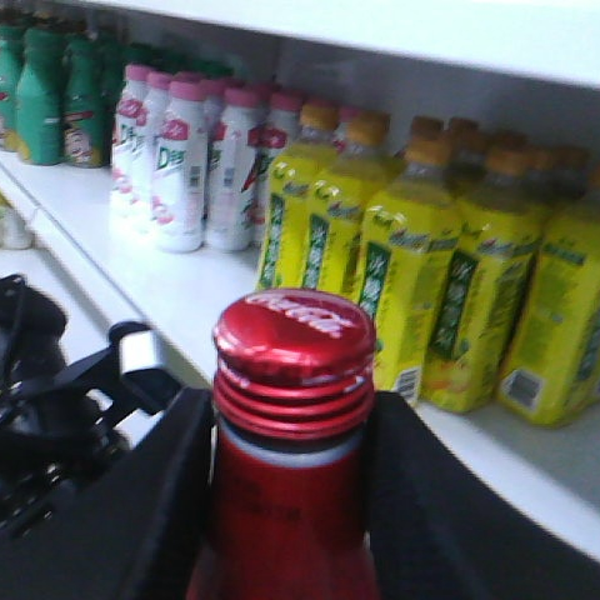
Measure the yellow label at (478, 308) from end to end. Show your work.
True size ≈ 16.2 cm
Edge pixels: (456, 410), (501, 210)
Size in pixels = √((501 - 456)² + (410 - 210)²) = 205 px
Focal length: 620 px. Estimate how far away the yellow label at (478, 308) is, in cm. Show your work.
Distance = focal length · true size / size in pixels = 620 · 16.2 / 205 = 49.0 cm
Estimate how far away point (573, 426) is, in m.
0.506
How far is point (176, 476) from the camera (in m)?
0.084
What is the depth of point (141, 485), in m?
0.082
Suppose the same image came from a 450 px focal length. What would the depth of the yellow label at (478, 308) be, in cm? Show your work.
Distance = focal length · true size / size in pixels = 450 · 16.2 / 205 = 35.6 cm
